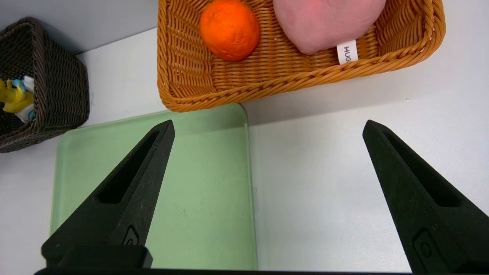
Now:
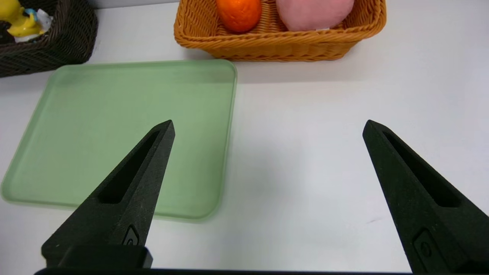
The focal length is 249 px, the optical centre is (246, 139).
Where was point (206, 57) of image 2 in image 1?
hidden
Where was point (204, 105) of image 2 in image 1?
[217, 159]
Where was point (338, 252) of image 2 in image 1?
out of view
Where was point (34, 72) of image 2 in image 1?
[43, 140]
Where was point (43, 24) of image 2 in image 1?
[33, 91]
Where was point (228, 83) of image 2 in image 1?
[239, 127]
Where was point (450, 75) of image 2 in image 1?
out of view
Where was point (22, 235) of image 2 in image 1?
out of view
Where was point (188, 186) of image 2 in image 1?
[219, 262]
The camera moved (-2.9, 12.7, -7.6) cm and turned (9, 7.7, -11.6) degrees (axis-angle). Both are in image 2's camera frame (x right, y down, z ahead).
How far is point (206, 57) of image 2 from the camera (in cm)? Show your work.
In image 1: hidden, so can't triangulate
Estimated depth ≈ 45.5 cm
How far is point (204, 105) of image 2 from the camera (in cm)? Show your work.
In image 1: (217, 159)
Lens distortion: small
With the camera's turn undone = (217, 159) rotated by (-9, -7.7, 11.6) degrees = (174, 190)
Shift in y = 190 − 105 = 85 px
Pixels from centre = 190 − 139 = 51 px
Depth = (focal length × move down − pixels from centre × move ahead) ÷ shift = (249 × 12.7 − 51 × (-7.6)) ÷ 85 = (3162.3 − (-387.6)) ÷ 85 = 3549.9 ÷ 85 = 41.8 cm
